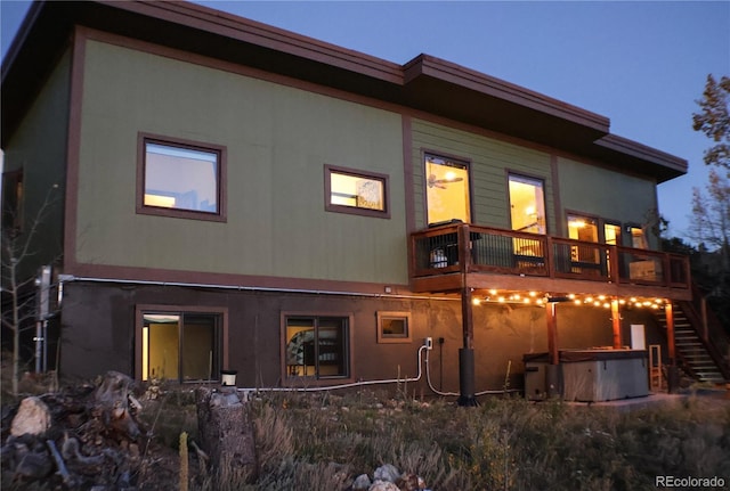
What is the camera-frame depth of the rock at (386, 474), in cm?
682.8
